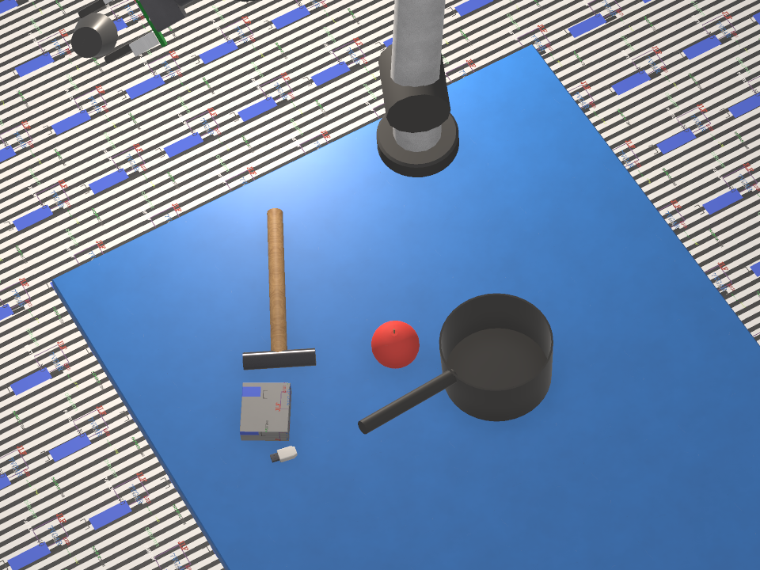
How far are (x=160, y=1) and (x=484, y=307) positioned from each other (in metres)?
0.669

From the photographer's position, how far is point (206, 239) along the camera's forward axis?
4.838 meters

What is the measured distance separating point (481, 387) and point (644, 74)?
1.393m

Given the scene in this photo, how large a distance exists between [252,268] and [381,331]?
0.875 ft

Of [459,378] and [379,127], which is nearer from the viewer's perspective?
[459,378]

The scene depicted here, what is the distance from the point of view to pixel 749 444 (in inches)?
180.87

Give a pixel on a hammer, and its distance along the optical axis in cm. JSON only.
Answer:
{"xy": [277, 308], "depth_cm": 473.3}

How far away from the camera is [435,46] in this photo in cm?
465.0

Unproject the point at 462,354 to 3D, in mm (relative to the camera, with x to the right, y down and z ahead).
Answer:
(126, 105, 4698)

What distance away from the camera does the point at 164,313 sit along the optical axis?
4.768 meters

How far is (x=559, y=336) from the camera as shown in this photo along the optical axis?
4711 millimetres

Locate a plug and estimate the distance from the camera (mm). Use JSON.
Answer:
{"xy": [284, 454], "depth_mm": 4612}

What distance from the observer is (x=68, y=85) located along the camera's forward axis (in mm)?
5846

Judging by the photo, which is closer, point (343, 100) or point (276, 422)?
point (276, 422)

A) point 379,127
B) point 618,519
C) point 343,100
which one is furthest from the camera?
point 343,100

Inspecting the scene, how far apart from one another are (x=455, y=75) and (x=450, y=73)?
12mm

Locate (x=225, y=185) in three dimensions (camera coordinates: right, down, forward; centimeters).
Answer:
(-28.5, -18.3, 570.5)

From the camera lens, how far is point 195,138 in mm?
5765

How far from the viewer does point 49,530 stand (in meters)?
5.337
